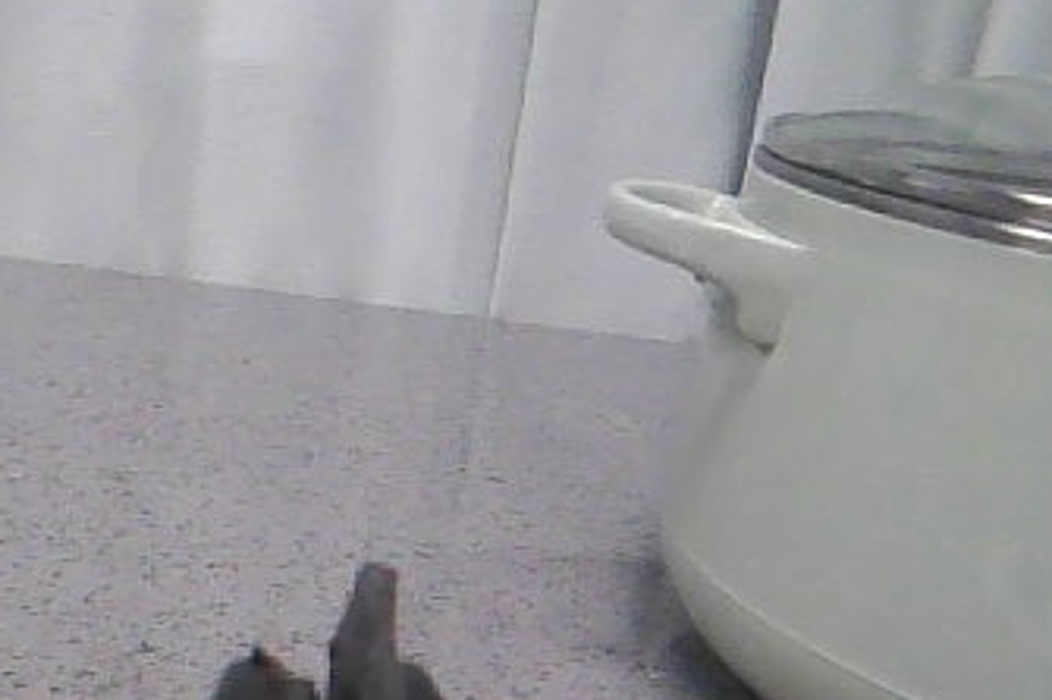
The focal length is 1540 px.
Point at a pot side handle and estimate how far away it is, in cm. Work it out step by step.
Location: (698, 230)
Edge pixels: (617, 185), (786, 300)
Size in the image = √((786 - 617)² + (300 - 185)²) = 204 px
True size ≈ 5.0 cm
Depth = focal length × true size / size in the image = 1540 × 5.0 / 204 = 37.7 cm
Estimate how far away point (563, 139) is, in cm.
75.7
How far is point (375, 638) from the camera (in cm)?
12.0
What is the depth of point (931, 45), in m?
0.747
